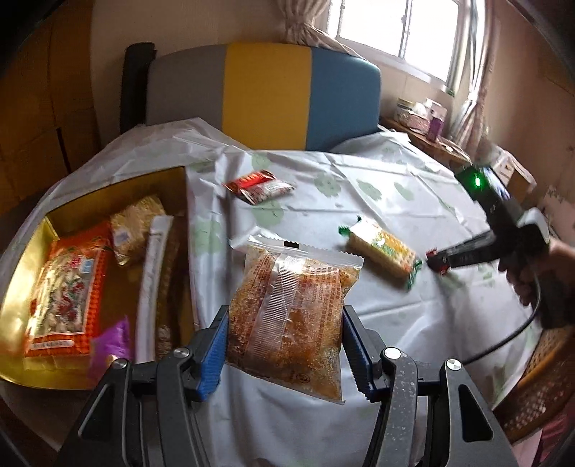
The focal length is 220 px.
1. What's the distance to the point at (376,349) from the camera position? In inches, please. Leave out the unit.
2.9
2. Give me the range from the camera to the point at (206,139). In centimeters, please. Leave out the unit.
51.3
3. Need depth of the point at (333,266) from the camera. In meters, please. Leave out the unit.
0.126
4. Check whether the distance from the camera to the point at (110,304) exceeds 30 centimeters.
No
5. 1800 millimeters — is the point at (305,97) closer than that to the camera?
Yes
